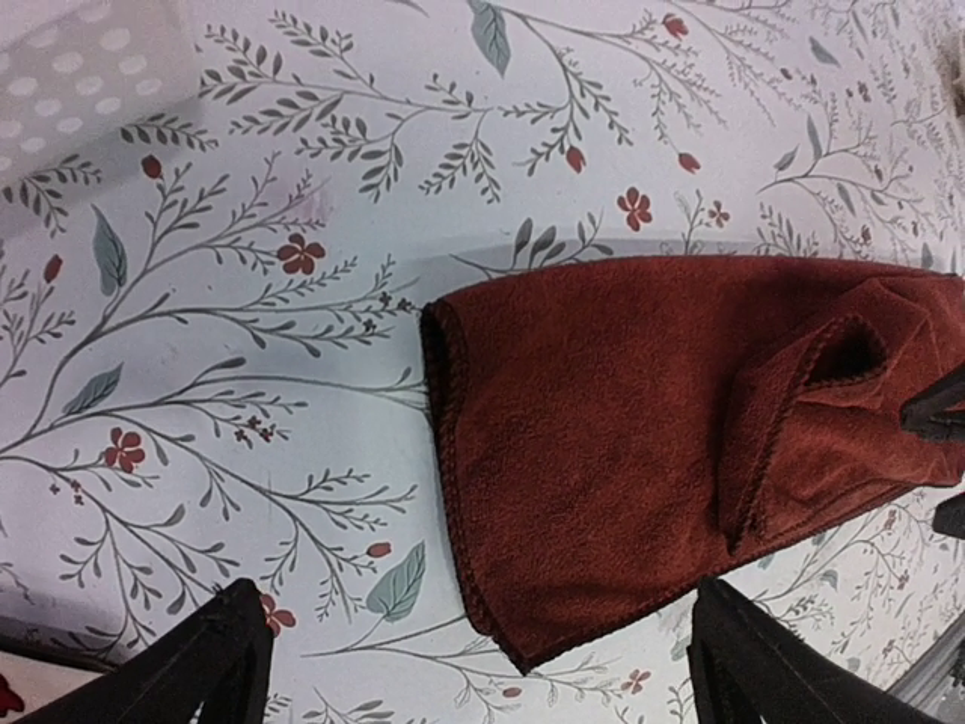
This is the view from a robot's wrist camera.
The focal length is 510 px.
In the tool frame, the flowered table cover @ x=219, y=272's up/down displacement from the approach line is 4.6 cm up.
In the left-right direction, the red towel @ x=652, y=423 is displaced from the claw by 6.6 cm right.
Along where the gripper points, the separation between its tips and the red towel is 9.7 cm.
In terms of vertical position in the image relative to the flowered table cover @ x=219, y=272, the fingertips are further down.
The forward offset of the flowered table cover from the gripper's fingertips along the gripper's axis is 8.6 cm.
